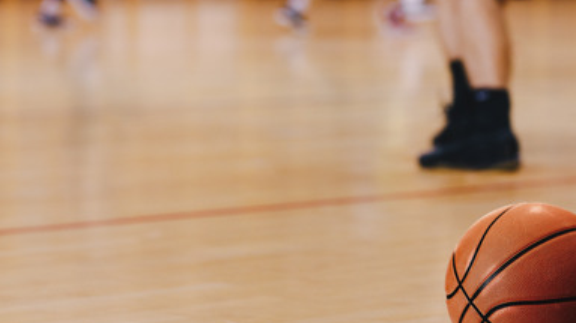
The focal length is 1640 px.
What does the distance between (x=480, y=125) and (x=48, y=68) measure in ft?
16.3

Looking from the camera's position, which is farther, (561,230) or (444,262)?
(444,262)

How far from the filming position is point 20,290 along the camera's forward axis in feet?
12.4

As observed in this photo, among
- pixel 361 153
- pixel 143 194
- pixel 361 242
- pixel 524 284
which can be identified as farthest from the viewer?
pixel 361 153

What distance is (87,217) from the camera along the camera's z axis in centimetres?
484

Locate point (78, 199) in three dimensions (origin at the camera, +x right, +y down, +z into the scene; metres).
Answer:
(-0.66, 0.12, 5.19)

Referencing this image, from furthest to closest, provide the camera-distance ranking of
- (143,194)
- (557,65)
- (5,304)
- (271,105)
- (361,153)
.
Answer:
(557,65)
(271,105)
(361,153)
(143,194)
(5,304)

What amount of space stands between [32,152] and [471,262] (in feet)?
11.7

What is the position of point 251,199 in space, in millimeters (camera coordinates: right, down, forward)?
(-115, 119, 5244)

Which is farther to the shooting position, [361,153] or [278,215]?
[361,153]

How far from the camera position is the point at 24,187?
17.9 feet

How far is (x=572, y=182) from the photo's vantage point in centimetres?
555

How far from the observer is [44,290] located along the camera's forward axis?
377 centimetres

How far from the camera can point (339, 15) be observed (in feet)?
56.7

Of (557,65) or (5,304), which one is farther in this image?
(557,65)

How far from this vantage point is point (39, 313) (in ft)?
11.6

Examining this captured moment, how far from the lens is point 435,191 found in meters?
5.35

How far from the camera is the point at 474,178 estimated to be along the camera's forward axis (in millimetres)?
5648

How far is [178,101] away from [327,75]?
5.53 feet

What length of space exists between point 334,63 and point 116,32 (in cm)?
362

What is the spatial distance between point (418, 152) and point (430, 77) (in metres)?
3.46

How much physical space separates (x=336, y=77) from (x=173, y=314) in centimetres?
636

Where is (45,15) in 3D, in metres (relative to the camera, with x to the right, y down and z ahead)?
(-2.09, -1.26, 14.24)
